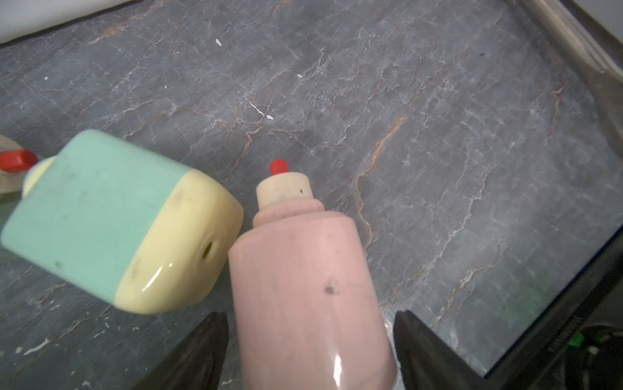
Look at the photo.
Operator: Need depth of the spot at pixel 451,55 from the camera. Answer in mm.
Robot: 215
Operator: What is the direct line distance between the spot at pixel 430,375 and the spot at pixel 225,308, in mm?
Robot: 121
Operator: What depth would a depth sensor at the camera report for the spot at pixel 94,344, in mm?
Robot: 135
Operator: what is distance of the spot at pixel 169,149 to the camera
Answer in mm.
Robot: 172
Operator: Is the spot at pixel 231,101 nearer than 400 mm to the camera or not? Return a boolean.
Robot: true
